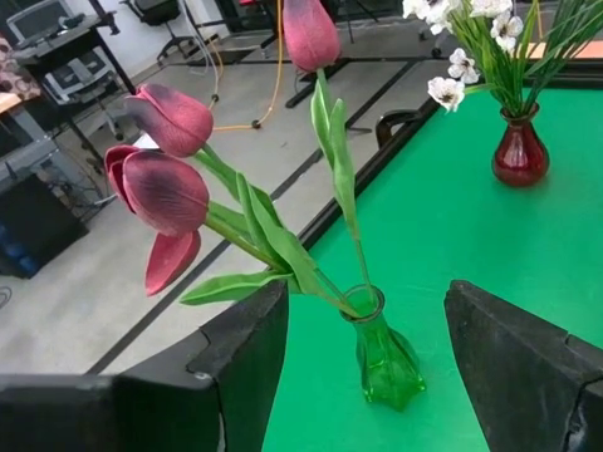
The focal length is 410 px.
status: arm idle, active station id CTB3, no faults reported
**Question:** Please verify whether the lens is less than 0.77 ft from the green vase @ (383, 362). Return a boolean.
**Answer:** False

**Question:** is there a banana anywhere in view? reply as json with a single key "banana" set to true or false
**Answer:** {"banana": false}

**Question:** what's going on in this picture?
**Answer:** a dark gripper is reaching around a green glass vase of tulips on a green surface, with a red vase of white flowers further back and a cluttered room behind.

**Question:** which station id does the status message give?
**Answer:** the active station id is CTB3.

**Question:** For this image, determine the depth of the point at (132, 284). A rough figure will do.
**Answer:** 7 ft.

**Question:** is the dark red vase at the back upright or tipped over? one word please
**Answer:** upright

